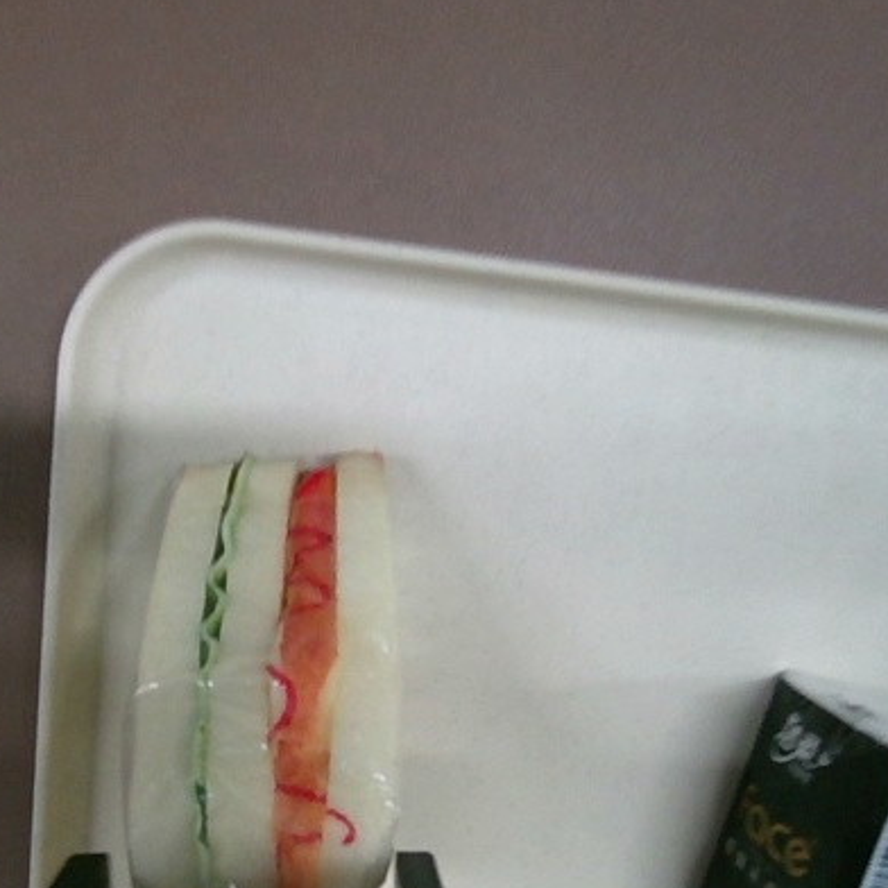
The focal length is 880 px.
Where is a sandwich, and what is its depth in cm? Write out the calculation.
Location: (268, 757)
Edges: (130, 763), (397, 765)
Size in pixels = √((397 − 130)² + (765 − 763)²) = 267 px
Physical size ≈ 4.2 cm
Depth = focal length × physical size / size in pixels = 880 × 4.2 / 267 = 13.8 cm
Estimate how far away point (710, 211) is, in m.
0.21
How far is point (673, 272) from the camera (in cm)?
20.9
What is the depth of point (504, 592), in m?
0.22
